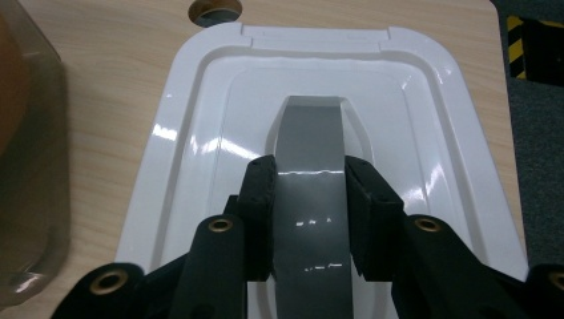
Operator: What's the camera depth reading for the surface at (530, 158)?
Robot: 88.6 cm
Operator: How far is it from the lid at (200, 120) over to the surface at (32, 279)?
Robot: 13.0 cm
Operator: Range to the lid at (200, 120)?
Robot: 19.2 cm
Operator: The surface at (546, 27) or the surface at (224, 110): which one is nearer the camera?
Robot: the surface at (224, 110)
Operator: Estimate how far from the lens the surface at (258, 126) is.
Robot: 17.4 cm
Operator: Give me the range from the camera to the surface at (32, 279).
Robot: 16.0 cm
